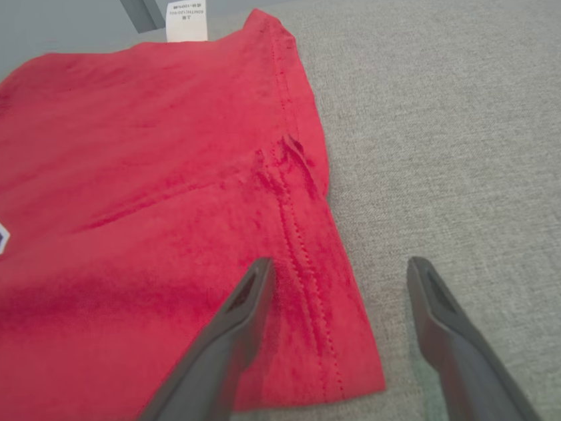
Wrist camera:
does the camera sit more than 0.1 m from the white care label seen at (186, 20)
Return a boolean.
true

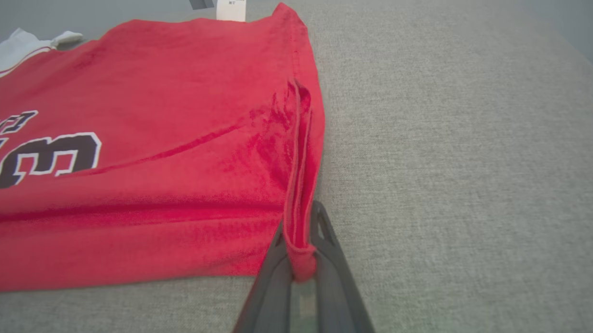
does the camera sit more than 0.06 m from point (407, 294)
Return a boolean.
true

